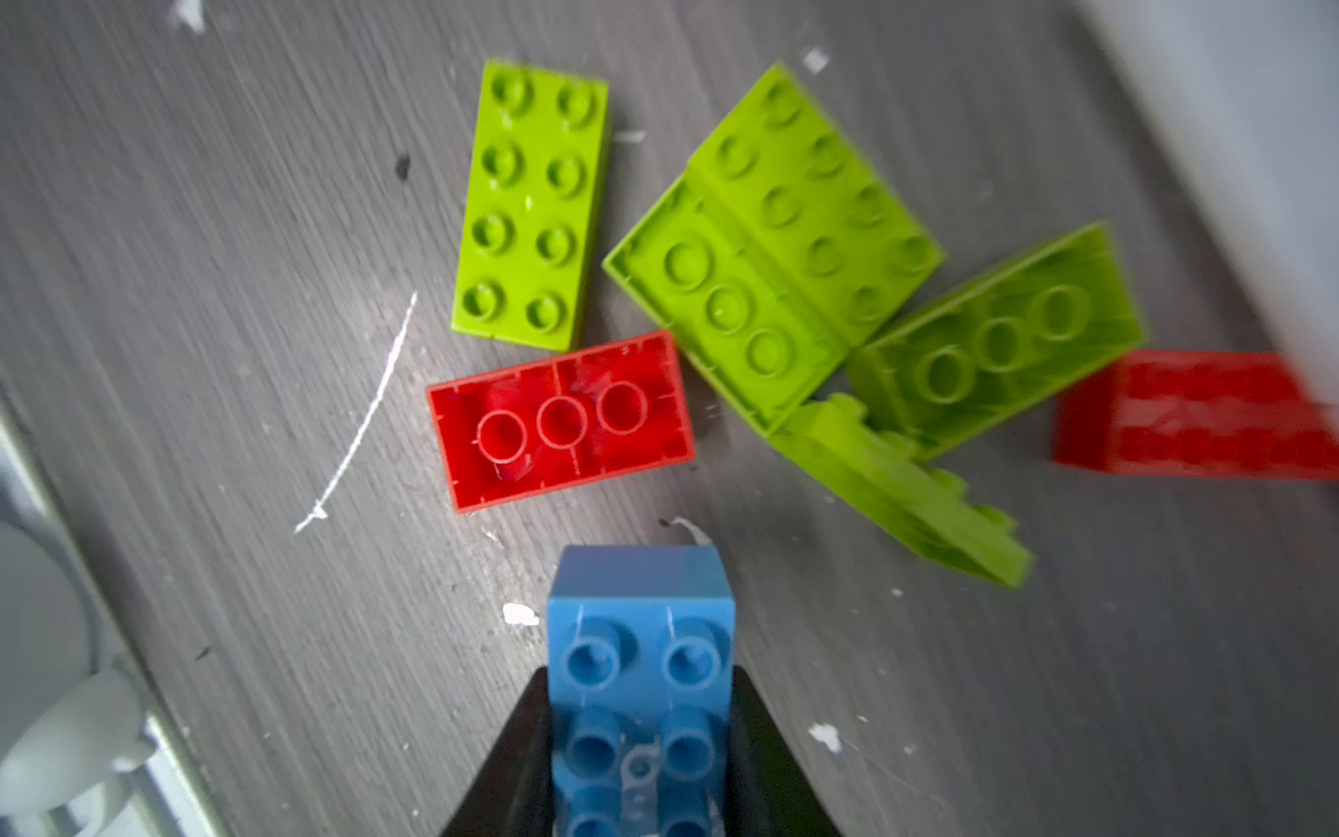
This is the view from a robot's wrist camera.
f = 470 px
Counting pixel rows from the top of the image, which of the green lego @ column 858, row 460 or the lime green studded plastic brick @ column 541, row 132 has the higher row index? the green lego
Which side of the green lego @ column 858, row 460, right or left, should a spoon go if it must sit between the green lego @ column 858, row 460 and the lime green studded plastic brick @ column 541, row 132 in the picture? left
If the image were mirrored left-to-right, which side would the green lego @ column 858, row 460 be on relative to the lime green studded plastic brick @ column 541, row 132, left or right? left
